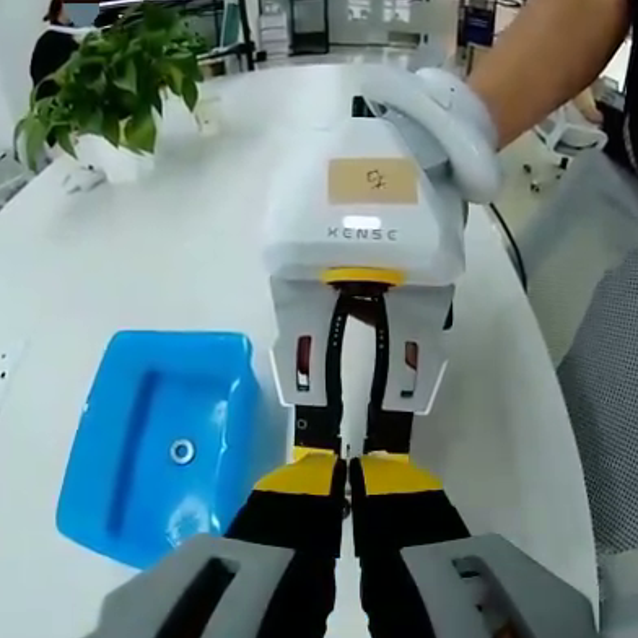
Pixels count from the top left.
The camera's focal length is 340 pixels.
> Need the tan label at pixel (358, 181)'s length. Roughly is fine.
25 mm
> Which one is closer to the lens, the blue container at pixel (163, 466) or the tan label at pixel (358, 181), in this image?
The tan label
